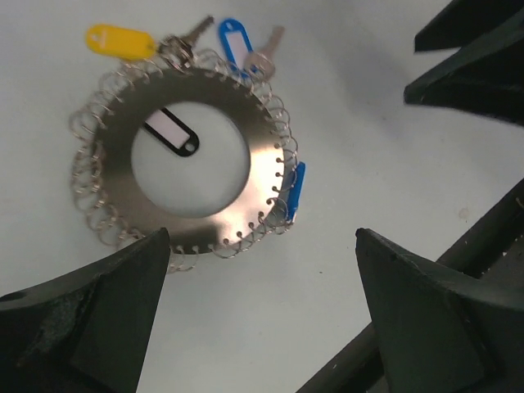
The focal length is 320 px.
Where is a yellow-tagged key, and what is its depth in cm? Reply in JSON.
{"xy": [120, 41], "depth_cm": 23.2}
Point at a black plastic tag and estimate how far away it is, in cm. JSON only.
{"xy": [172, 130], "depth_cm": 23.9}
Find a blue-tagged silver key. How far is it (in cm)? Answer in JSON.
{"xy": [246, 49], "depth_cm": 25.8}
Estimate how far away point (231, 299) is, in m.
0.246
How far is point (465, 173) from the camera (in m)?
0.308
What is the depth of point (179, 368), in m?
0.234
